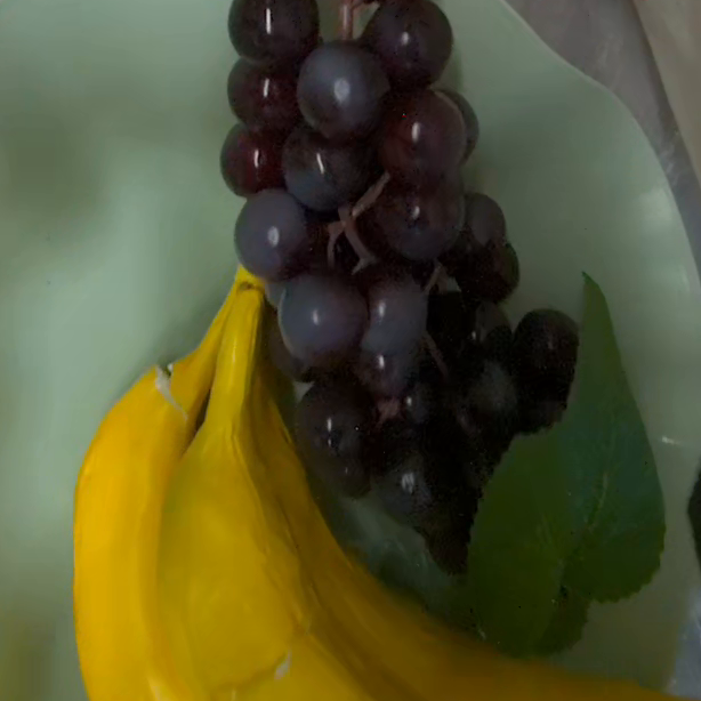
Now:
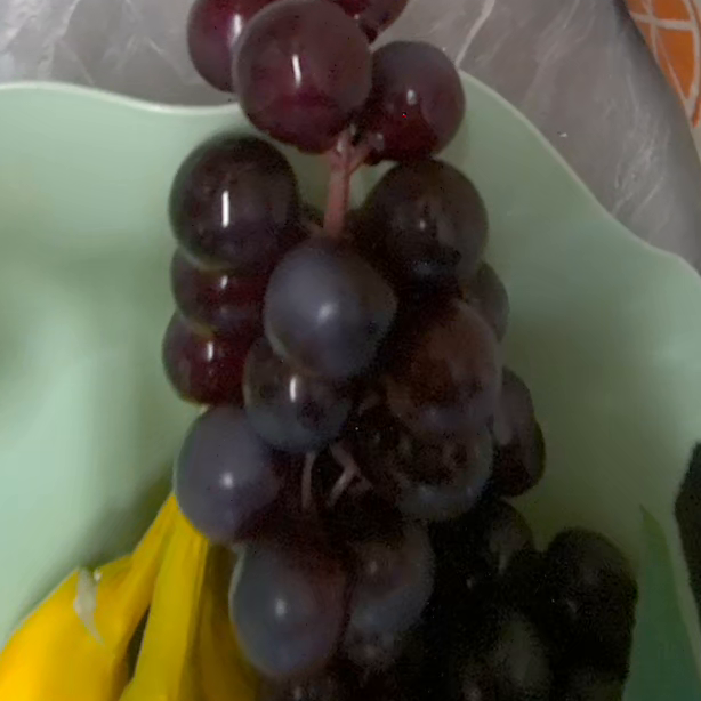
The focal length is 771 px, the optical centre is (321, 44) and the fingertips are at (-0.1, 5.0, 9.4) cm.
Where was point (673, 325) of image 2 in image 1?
[604, 140]
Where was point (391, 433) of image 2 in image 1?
[390, 192]
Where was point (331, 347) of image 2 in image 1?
[345, 107]
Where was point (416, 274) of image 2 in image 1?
[403, 69]
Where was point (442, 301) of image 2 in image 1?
[422, 88]
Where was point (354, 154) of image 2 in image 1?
out of view
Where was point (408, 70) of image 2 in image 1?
out of view
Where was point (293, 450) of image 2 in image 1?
[321, 207]
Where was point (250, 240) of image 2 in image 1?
[286, 41]
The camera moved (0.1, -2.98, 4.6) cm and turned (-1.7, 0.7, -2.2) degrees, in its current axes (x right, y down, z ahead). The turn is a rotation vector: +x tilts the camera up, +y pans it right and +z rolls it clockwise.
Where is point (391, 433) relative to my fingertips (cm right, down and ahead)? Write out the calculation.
In image 1: (390, 192)
Lens distortion: small
Without the rotation = (390, 192) rotated by (1.7, -0.7, 2.2) degrees = (375, 171)
Parallax in y = 171 − 433 = -262 px
Pixels from centre = 171 − 44 = 127 px
Depth = (focal length × move down − pixels from centre × move ahead) ÷ parallax = (771 × (-2.98) − 127 × 4.6) ÷ (-262) = (-2297.58 − 584.2) ÷ (-262) = -2881.78 ÷ (-262) = 11.0 cm
Right of the camera ≈ 1.0 cm
Down from the camera ≈ 5.2 cm
From the fingertips = (right, down, depth) − fingertips = (1.0, 5.2, 11.0) − (-0.1, 5.0, 9.4) = (1.1, 0.2, 1.6) cm
Between the fingers? maybe
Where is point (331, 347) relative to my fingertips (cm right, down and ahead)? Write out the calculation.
In image 1: (345, 107)
Lens distortion: small
Without the rotation = (345, 107) rotated by (1.7, -0.7, 2.2) degrees = (334, 85)
Parallax in y = 85 − 347 = -262 px
Pixels from centre = 85 − 44 = 41 px
Depth = (focal length × move down − pixels from centre × move ahead) ÷ parallax = (771 × (-2.98) − 41 × 4.6) ÷ (-262) = (-2297.58 − 188.6) ÷ (-262) = -2486.18 ÷ (-262) = 9.5 cm
Right of the camera ≈ 0.1 cm
Down from the camera ≈ 3.5 cm
From the fingertips = (right, down, depth) − fingertips = (0.1, 3.5, 9.5) − (-0.1, 5.0, 9.4) = (0.2, -1.5, 0.1) cm
Between the fingers? maybe
